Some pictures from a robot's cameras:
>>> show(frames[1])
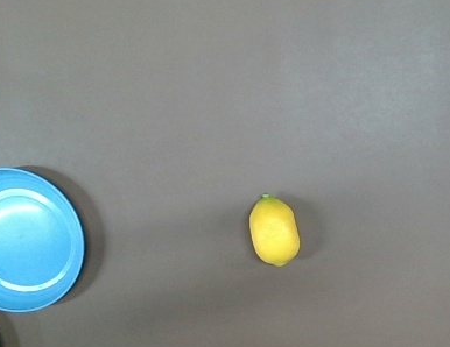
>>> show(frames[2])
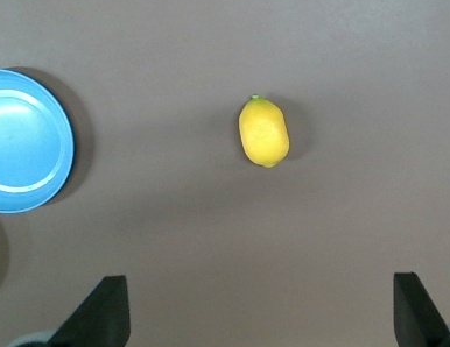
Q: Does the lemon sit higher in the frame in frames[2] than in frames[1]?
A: Yes
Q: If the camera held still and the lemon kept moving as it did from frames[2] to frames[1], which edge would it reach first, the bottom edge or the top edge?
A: The bottom edge
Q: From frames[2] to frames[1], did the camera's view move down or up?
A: Up
